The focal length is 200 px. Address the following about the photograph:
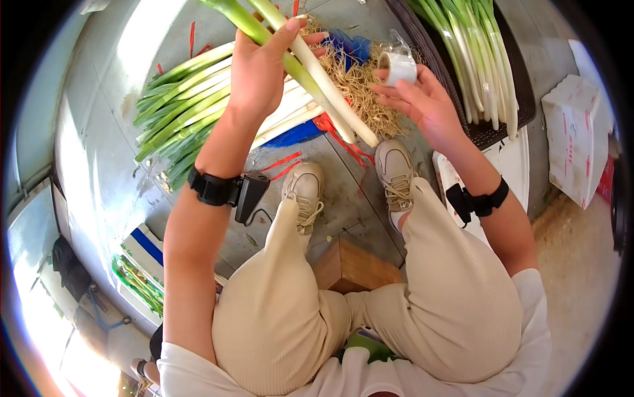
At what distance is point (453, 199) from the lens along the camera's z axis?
290mm

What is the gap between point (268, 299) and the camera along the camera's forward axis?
8.78 inches

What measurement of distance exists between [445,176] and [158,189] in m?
1.006

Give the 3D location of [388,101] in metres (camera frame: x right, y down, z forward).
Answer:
(0.108, -0.158, 0.264)

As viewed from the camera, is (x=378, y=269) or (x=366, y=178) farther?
(x=378, y=269)

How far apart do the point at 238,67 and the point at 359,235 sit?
0.594 m

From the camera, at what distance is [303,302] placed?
0.254 m

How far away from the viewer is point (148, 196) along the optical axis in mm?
640

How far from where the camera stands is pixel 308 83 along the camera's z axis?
23.1 cm

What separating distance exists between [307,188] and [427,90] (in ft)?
1.237

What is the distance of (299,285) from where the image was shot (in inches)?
11.14

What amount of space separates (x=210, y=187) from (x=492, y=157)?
799 mm

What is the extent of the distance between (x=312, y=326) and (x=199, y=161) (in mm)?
249

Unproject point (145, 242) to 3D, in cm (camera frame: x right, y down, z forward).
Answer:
(-74.2, 15.5, 63.8)

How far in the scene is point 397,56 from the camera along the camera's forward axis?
20.4 cm

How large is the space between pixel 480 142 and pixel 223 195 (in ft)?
2.031

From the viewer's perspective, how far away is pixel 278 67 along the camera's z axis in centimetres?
18.0

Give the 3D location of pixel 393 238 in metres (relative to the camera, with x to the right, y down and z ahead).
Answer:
(0.269, 0.116, 0.681)

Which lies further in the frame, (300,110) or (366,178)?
(366,178)

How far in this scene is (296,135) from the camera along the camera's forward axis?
51.1 cm
